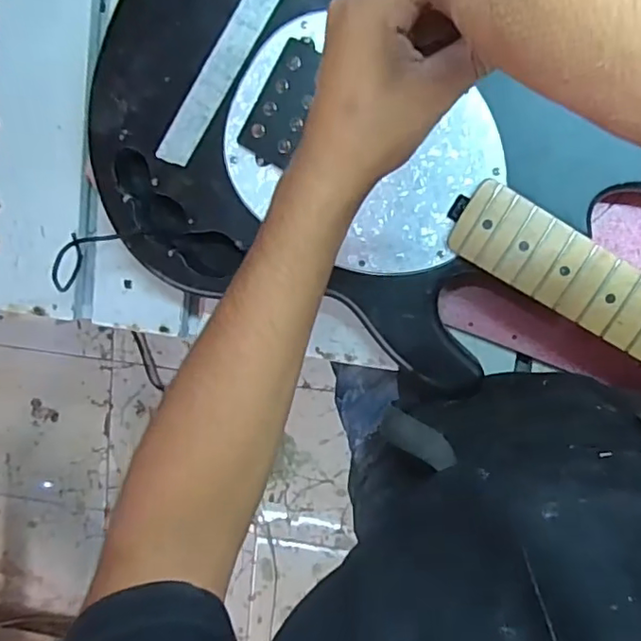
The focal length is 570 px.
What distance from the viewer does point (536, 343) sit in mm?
485

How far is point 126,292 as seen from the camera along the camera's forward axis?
55.2 centimetres

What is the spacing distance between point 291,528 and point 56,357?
0.727 meters

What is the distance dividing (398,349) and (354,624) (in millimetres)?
213

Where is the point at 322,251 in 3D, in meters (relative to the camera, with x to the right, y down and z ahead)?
(0.003, -0.038, 0.309)

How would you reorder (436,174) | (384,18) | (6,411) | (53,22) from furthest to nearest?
1. (6,411)
2. (53,22)
3. (436,174)
4. (384,18)

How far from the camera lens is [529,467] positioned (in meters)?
0.336

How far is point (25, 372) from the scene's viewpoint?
1514 millimetres

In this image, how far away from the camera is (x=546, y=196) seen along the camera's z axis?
42.4 centimetres

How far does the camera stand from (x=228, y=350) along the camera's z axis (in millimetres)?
308

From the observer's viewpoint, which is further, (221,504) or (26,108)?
(26,108)

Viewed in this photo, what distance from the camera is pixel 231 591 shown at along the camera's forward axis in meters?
1.470

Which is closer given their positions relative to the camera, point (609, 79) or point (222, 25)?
point (609, 79)

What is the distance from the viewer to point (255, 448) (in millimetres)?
326

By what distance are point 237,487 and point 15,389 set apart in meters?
1.406

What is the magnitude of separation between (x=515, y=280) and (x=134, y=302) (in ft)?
1.137

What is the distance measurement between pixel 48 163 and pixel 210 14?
0.213 metres

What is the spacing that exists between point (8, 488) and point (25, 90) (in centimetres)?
130.1

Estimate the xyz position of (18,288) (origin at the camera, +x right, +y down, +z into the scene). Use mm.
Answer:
(-285, -31, 574)

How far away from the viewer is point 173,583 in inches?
11.29

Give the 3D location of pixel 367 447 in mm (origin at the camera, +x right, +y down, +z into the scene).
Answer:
(44, 113, 512)

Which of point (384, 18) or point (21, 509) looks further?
point (21, 509)

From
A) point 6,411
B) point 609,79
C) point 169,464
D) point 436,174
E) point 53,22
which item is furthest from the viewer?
point 6,411
